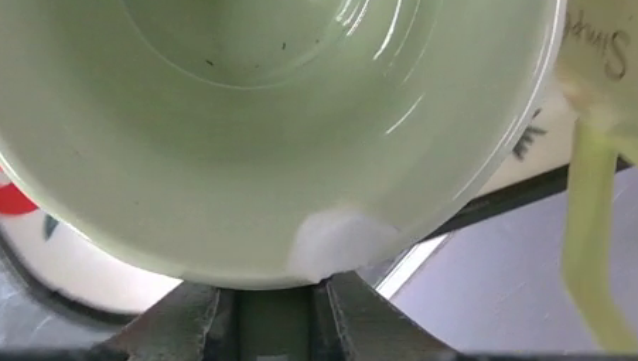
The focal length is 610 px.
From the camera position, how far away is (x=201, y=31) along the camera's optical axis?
0.138m

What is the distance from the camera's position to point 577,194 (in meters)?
0.168

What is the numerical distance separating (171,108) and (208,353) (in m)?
0.067

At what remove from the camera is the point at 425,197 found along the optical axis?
101 millimetres

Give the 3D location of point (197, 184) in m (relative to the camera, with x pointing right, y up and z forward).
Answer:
(-0.023, -0.001, 0.113)

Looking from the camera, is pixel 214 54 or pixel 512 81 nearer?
pixel 512 81

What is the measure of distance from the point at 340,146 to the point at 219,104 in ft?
0.108

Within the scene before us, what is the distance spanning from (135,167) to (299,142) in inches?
1.31

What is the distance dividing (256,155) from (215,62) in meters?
0.030

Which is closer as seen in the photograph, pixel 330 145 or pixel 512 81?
pixel 512 81

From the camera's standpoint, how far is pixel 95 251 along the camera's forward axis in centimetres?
20.2

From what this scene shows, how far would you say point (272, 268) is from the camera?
0.101m

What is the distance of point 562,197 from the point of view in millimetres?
235

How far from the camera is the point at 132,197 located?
0.336 feet

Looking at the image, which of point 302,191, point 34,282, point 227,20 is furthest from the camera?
point 34,282

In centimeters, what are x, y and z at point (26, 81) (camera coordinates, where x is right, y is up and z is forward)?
(-4.6, 1.6, 9.3)

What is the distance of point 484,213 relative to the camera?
0.209 meters

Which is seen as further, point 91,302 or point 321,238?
point 91,302

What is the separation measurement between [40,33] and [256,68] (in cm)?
5.3

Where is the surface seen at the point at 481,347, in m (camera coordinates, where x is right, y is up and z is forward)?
(0.069, -0.072, 0.268)

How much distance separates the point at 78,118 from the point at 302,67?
0.055 metres

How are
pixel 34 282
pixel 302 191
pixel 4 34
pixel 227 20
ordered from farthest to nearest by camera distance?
1. pixel 34 282
2. pixel 227 20
3. pixel 302 191
4. pixel 4 34

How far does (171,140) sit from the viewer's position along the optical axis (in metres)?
0.120
